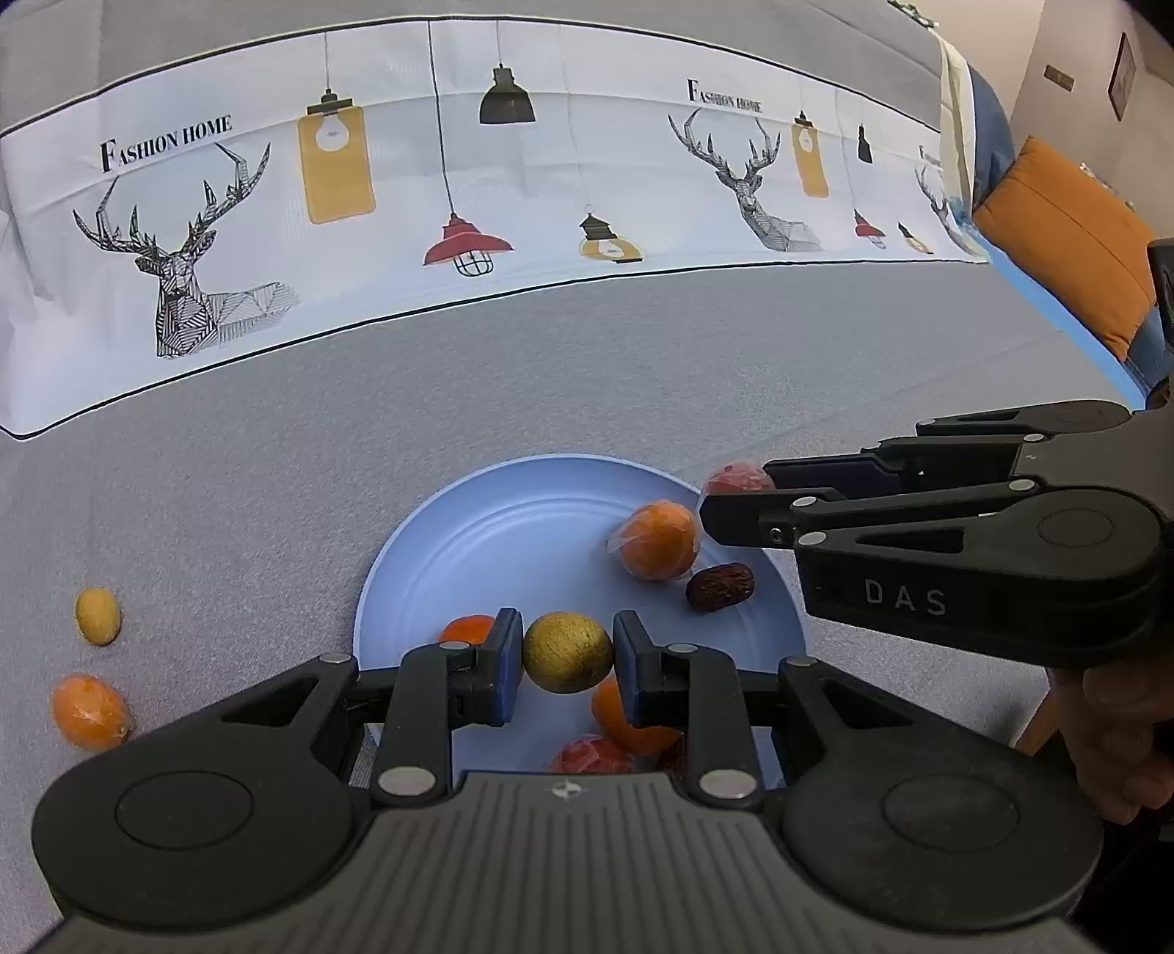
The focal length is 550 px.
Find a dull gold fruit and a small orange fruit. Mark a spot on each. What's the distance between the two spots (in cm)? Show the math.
Dull gold fruit: pixel (564, 647), depth ≈ 14.3 cm
Small orange fruit: pixel (654, 740), depth ≈ 18.0 cm
Gap in the image plane ≈ 5.7 cm
Depth gap = 18.0 - 14.3 = 3.7 cm
Straight-line distance = sqrt(gap in the image plane^2 + depth gap^2) = sqrt(5.7^2 + 3.7^2) = 6.8 cm
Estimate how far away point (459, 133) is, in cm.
41.9
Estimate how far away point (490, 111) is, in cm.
42.1
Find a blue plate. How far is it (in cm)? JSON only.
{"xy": [519, 531], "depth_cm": 27.1}
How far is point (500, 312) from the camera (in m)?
0.397
